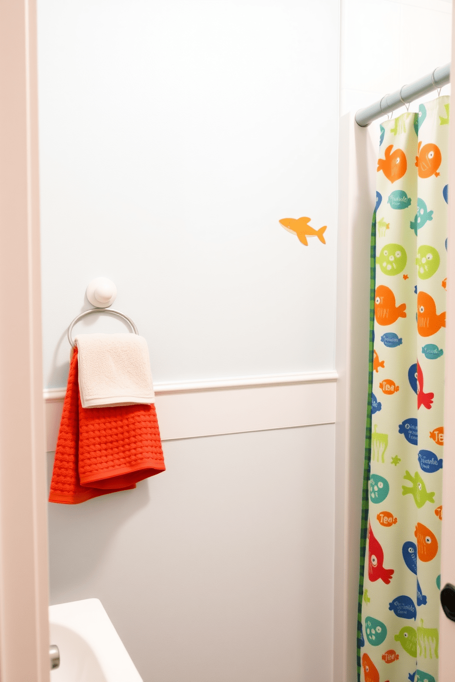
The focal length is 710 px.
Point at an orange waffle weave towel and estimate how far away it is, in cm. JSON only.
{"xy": [102, 447], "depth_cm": 168.3}
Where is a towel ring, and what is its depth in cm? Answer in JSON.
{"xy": [101, 311], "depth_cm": 175.9}
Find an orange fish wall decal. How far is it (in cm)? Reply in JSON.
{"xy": [303, 229], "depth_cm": 198.3}
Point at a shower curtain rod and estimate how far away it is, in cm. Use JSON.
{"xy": [404, 96], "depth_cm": 174.0}
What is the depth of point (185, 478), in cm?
187.5
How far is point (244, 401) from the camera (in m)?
1.93
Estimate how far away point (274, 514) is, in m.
1.99
